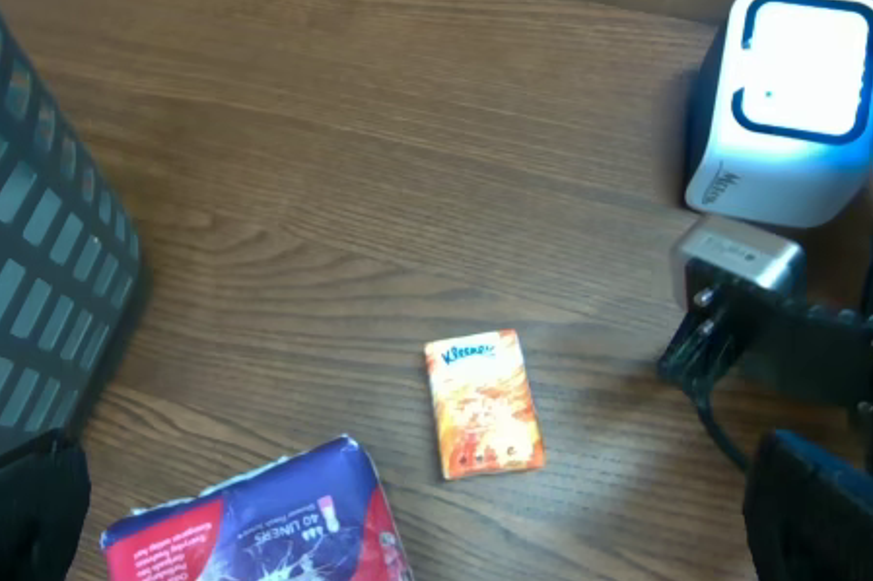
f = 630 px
Prompt: vertical distance from gripper axis to the red-and-blue liner pack (end-effector frame)?
1: down 0.18 meters
2: up 0.18 meters
Response: 1

Prompt: Which way is the red-and-blue liner pack from the fingertips, left or right, and how far?
1: left 0.05 meters
2: right 0.05 meters
Response: 1

Prompt: The red-and-blue liner pack: how far in front of the fingers, along the direction the hand points?
1: 0.53 meters
2: 1.07 meters
3: 0.27 meters
4: 0.13 meters
Response: 4

Prompt: How far is it, along the gripper's heading, from the fingertips to the small orange packet?
1: 1.59 meters
2: 0.20 meters
3: 0.80 meters
4: 0.41 meters
Response: 2

Prompt: For the small orange packet, what's the left/right correction for the gripper?
1: left 0.04 meters
2: right 0.04 meters
Response: 2

